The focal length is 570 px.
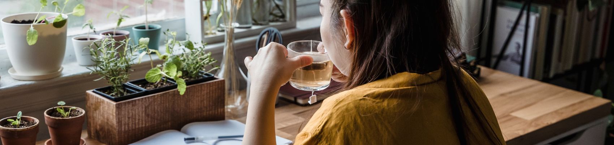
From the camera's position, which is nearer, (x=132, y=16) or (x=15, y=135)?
(x=15, y=135)

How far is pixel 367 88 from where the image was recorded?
83cm

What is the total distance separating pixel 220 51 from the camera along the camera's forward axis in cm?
167

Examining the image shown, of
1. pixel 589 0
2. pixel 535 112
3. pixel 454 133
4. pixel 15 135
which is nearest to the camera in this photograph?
pixel 454 133

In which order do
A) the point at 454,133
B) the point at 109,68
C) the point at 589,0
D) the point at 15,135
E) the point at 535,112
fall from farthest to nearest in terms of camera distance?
the point at 589,0 → the point at 535,112 → the point at 109,68 → the point at 15,135 → the point at 454,133

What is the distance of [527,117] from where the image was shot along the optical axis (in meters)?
1.49

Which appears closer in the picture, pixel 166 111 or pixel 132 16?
pixel 166 111

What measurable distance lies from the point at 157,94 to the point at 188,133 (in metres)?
0.12

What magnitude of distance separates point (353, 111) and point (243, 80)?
0.89 meters

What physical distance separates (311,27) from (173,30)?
1.48ft

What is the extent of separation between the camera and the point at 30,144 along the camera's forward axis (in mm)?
1091

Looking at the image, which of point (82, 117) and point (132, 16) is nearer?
point (82, 117)

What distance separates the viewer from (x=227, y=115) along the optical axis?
4.88 ft

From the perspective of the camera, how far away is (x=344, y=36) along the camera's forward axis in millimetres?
870

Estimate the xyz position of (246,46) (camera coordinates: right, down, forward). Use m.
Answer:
(-0.18, -0.08, 1.73)

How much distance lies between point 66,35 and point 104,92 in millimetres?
186

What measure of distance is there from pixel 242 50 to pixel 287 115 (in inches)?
13.0

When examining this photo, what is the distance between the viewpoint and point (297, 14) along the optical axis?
6.51ft

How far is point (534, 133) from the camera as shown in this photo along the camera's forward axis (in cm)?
140

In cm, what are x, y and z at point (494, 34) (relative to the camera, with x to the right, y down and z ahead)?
(76, -15, 232)

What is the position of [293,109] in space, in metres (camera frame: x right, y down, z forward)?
(-0.04, 0.10, 1.54)

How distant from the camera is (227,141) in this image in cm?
126

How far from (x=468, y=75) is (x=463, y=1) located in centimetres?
121
